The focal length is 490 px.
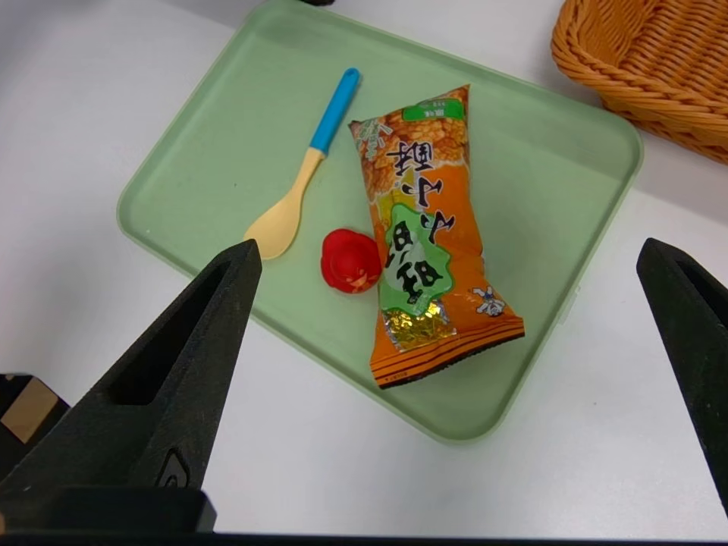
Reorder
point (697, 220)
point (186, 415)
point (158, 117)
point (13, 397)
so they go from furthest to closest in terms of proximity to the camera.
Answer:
point (13, 397)
point (158, 117)
point (697, 220)
point (186, 415)

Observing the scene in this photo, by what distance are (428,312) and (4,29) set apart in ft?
2.06

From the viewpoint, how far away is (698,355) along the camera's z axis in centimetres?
8.7

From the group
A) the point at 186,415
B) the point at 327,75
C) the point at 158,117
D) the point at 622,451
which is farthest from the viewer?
the point at 158,117

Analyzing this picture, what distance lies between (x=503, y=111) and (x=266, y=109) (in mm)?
214

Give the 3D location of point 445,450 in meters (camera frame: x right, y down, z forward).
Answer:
(0.056, 0.120, 0.329)

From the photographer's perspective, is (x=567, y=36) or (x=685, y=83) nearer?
(x=567, y=36)

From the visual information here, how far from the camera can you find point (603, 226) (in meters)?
0.34

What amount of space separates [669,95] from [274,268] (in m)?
0.30

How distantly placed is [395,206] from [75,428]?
26.9 centimetres

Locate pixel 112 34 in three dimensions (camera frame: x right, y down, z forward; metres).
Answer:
(-0.270, -0.258, 0.553)

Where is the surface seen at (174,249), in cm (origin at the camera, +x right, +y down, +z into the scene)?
(-16.3, -2.0, 44.2)

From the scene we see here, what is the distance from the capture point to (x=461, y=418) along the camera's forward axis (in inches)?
13.01

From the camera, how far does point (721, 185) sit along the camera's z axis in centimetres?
32.5

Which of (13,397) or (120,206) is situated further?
(13,397)

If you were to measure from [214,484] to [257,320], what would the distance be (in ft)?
0.41

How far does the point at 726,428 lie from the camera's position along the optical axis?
0.256 feet

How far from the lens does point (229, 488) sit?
0.37m

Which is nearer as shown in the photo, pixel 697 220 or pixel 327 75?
pixel 697 220

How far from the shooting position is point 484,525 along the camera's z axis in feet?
1.01

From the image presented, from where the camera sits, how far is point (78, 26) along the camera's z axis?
1.883 ft

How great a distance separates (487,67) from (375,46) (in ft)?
0.36

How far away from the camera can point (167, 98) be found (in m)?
0.50
